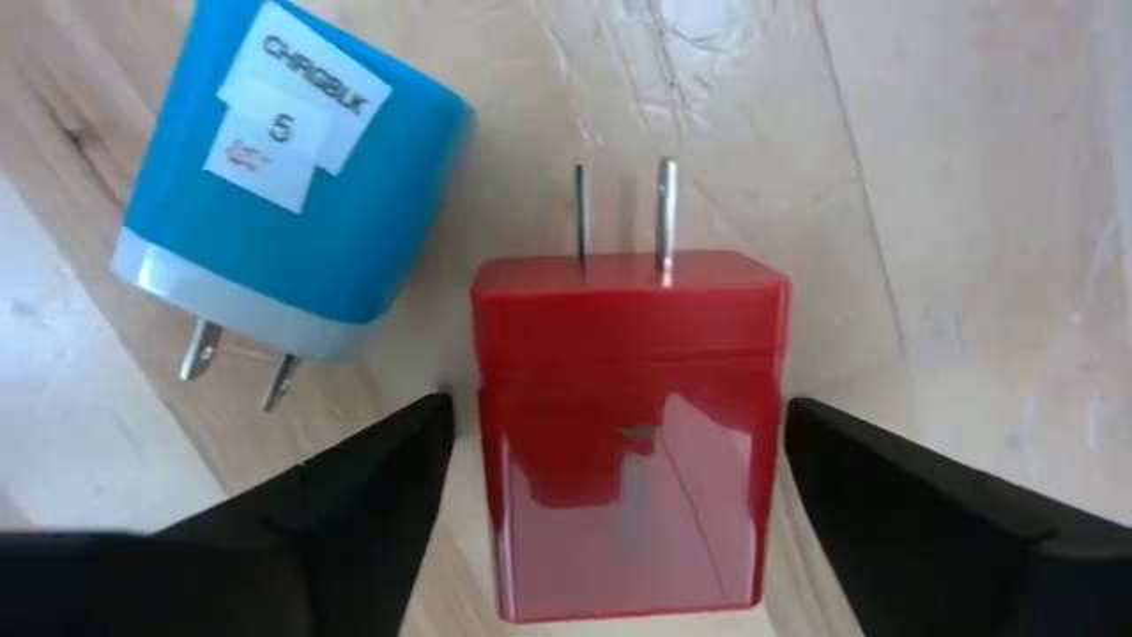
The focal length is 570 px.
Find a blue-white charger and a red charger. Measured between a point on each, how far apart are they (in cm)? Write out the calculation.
Blue-white charger: at (308, 140), depth ≈ 6.4 cm
Red charger: at (630, 342), depth ≈ 7.9 cm
Offset across the image ≈ 4.4 cm
Depth offset = 7.9 - 6.4 = 1.5 cm
Straight-line distance = sqrt(offset across the image^2 + depth offset^2) = sqrt(4.4^2 + 1.5^2) = 4.6 cm
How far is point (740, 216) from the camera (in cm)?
10.4
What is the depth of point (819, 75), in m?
0.098
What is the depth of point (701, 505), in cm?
8.7
